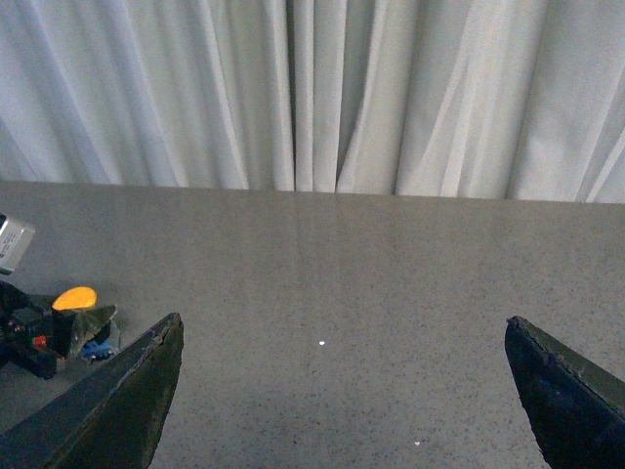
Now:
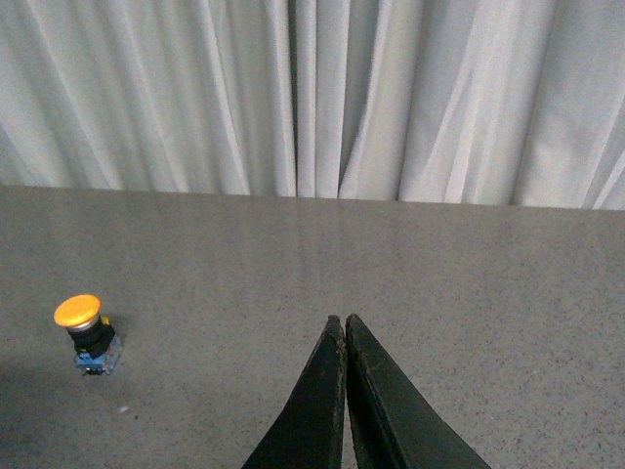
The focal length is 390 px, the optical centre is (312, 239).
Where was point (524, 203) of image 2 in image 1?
[519, 197]
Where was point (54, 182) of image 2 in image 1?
[54, 177]
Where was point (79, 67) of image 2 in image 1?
[80, 63]
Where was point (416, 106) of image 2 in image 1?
[412, 100]
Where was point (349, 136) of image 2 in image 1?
[346, 131]
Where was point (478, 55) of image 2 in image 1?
[472, 50]
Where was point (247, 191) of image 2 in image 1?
[246, 186]
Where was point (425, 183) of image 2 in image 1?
[421, 177]
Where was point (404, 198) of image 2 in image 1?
[401, 192]
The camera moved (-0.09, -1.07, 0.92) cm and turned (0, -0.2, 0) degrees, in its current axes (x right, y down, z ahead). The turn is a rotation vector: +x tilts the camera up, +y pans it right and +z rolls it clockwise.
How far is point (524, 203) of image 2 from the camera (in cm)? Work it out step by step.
Match in image 1: (519, 197)
Lens distortion: small
Corrected for the turn = (519, 197) rotated by (0, 0.2, 0) degrees = (521, 197)
Parallax in y = 197 − 203 = -6 px, too small to triangulate
Estimated depth ≈ 62.3 cm
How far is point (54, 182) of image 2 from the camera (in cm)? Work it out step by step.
Match in image 1: (54, 177)
Lens distortion: small
Corrected for the turn = (54, 177) rotated by (0, 0.2, 0) degrees = (56, 177)
Parallax in y = 177 − 182 = -5 px, too small to triangulate
Estimated depth ≈ 76.3 cm
